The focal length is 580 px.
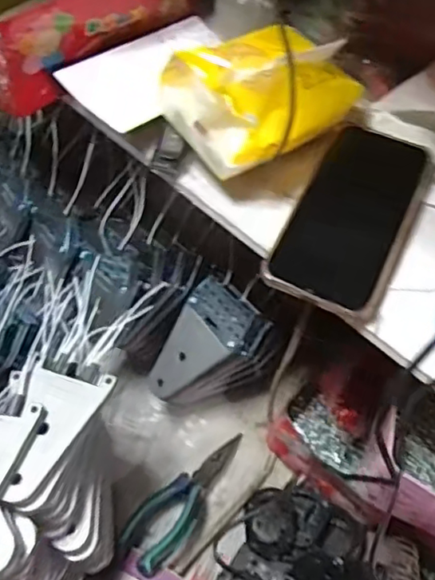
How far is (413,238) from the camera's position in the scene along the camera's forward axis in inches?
15.98

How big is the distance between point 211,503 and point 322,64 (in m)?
0.424

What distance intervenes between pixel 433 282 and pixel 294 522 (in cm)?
29.8

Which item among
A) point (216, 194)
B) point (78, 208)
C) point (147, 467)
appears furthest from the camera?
point (147, 467)

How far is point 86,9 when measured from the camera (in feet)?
1.369

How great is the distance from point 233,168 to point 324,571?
1.254ft

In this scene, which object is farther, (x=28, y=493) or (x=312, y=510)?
(x=312, y=510)

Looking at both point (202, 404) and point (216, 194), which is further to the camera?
point (202, 404)

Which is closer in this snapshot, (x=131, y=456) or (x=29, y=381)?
(x=29, y=381)

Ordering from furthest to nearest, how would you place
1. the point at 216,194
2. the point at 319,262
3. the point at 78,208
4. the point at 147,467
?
the point at 147,467, the point at 78,208, the point at 319,262, the point at 216,194

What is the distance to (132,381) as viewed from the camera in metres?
0.657

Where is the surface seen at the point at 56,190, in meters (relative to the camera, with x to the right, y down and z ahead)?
(-0.154, -0.096, 0.543)

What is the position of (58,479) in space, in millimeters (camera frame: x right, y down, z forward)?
(-112, 132, 430)

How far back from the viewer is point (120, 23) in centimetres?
45.2

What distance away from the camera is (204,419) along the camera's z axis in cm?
63.7

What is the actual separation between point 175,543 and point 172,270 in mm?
241

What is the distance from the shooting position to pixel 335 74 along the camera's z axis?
40.6cm

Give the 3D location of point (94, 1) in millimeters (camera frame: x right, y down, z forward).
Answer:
(-94, -221, 416)

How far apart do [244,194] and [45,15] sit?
19.4cm

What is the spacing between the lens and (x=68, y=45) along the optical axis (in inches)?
16.85

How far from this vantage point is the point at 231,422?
0.639 meters

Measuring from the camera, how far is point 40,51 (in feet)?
1.359

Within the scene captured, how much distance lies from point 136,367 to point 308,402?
0.648 feet
